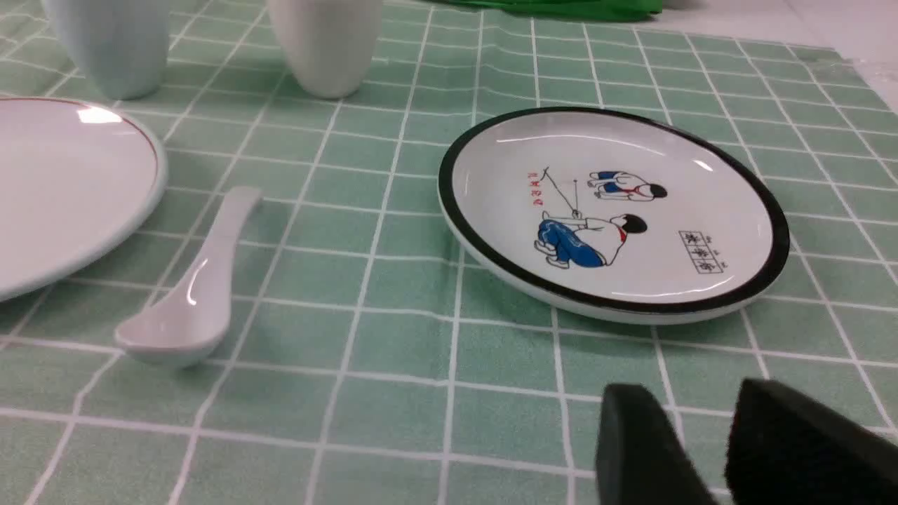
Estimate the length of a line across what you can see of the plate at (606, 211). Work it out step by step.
Real size ~ 18.7 cm
Edge pixels: (440, 173), (785, 259)
Size in the image = sqrt((785 - 440)**2 + (259 - 173)**2) = 356 px
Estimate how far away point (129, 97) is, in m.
0.44
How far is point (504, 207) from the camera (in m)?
0.37
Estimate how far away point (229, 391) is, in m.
0.27
